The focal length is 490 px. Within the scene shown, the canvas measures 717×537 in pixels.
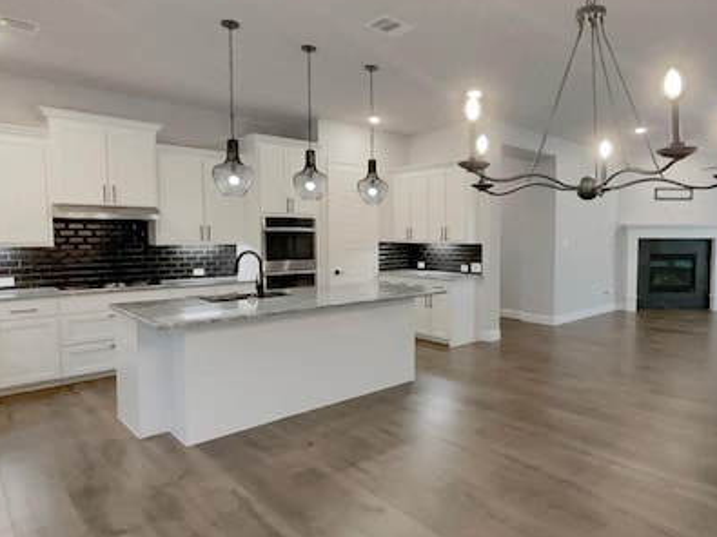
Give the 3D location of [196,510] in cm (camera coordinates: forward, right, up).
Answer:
(279, -80, -127)

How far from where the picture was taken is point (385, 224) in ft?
23.8

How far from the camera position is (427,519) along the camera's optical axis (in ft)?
8.16

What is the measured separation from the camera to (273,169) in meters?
6.05

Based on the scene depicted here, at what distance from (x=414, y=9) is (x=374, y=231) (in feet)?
12.4

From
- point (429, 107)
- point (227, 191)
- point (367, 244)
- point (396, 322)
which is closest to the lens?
point (227, 191)

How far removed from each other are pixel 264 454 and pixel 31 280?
3382mm

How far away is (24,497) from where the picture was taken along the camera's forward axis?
3.10 m

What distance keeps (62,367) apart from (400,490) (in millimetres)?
3701

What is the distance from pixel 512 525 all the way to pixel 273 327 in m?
2.27

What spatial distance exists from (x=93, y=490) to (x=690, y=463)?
3549mm

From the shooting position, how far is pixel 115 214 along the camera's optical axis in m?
5.52

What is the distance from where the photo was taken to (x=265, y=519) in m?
2.63

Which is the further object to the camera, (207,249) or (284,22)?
(207,249)

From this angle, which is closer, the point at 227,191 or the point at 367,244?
the point at 227,191

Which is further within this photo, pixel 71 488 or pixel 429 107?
pixel 429 107

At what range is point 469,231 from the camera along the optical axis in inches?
248

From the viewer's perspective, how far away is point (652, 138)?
690 centimetres

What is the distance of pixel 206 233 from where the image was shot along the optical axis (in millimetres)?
5946

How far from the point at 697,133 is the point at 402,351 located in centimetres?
557

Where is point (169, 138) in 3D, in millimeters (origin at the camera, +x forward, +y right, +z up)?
(6011, -2032, 1467)

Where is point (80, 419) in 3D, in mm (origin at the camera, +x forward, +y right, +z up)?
(4280, -2070, -1167)

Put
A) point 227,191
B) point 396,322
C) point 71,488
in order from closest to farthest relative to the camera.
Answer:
point 71,488
point 227,191
point 396,322
